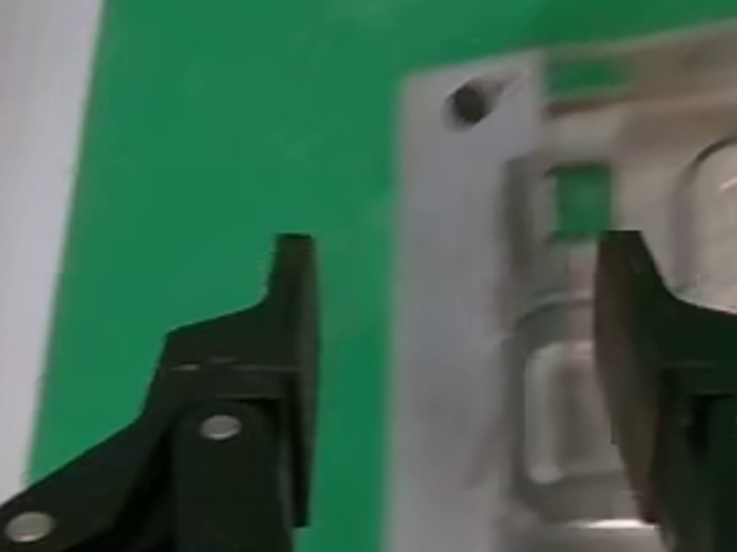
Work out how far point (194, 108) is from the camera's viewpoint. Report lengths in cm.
That's 24.5 centimetres.
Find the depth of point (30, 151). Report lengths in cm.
I'd estimate 42.7 centimetres.
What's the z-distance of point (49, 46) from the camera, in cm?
Point (49, 46) sits about 44.5 centimetres away.
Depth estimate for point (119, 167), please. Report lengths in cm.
Somewhere near 24.8 centimetres.
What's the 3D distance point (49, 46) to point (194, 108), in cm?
Best guess: 22.4 centimetres.
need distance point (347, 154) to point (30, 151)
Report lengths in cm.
Roughly 23.5 centimetres in a straight line.
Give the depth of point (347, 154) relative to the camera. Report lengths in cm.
The depth is 22.6 centimetres.
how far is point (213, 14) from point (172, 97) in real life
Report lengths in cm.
About 2.0 centimetres, straight-line.
